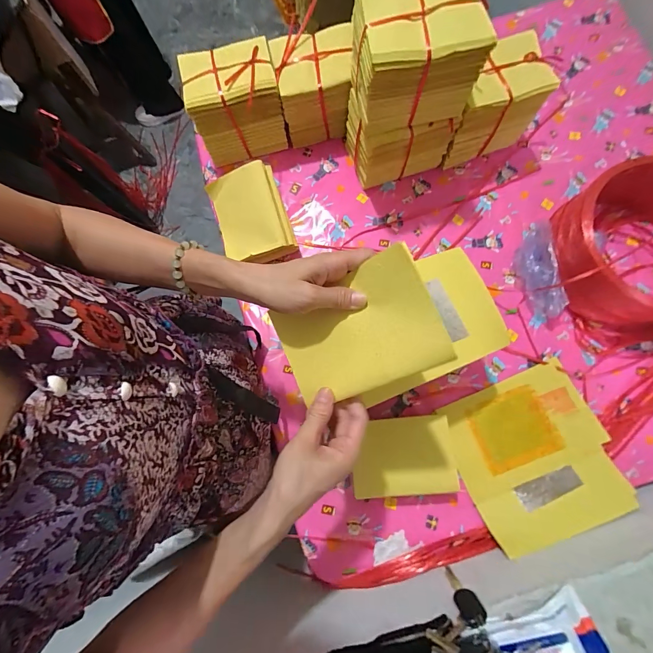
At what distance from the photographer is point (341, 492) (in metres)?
0.573

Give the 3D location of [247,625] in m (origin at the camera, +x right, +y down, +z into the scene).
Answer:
(-0.126, 0.476, 0.530)

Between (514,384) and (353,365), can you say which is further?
(514,384)

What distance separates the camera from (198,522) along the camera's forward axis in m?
0.419

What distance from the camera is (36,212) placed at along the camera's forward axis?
0.308 meters

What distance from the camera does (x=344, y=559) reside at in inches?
21.76

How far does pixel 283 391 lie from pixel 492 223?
523 mm

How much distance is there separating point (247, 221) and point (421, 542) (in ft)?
2.084

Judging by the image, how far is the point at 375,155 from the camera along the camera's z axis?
22.63 inches

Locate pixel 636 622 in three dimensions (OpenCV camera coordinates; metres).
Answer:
(0.385, 0.368, 0.413)

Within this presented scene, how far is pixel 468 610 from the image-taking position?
16.31 inches

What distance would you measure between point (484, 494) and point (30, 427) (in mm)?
613

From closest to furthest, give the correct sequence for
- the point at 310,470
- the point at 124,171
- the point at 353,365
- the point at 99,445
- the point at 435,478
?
the point at 99,445, the point at 310,470, the point at 353,365, the point at 435,478, the point at 124,171

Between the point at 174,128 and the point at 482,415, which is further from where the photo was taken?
the point at 174,128

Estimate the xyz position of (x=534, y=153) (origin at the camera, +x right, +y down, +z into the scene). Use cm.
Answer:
(42.8, -35.6, 68.3)

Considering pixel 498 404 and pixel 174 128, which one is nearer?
pixel 498 404

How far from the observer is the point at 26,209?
0.990 feet

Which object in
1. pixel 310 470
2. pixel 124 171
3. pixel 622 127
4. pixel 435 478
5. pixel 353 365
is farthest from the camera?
pixel 124 171

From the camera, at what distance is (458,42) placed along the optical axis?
416 mm

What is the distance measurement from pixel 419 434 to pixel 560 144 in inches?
25.74

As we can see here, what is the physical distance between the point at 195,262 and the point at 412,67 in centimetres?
37.8

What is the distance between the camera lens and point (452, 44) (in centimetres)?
41.7

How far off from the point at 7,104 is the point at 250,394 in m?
0.952
